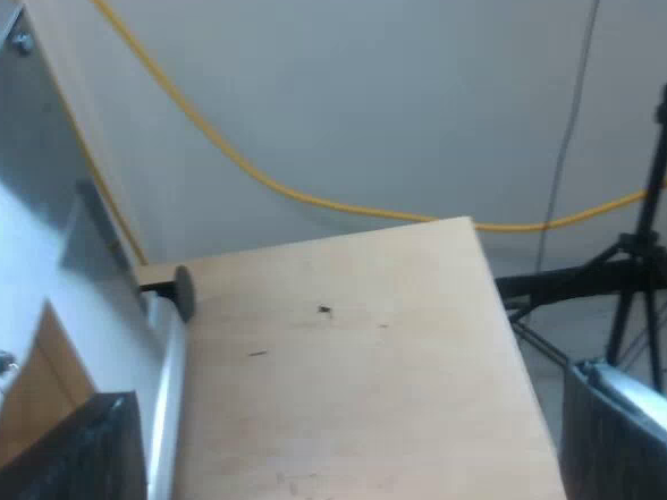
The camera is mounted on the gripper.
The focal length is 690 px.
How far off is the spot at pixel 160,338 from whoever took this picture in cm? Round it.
I'd estimate 55 cm.
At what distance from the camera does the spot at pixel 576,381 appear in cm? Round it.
The camera is 10 cm from the spot at pixel 576,381.
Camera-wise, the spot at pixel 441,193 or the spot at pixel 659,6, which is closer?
The spot at pixel 659,6 is nearer.
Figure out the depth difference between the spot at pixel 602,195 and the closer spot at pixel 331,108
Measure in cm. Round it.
Roughly 17 cm farther from the camera.
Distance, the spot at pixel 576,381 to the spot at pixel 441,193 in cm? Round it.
Looks like 115 cm.
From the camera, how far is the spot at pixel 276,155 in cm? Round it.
It's about 115 cm away.
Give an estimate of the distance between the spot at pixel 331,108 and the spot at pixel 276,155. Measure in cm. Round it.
I get 12 cm.
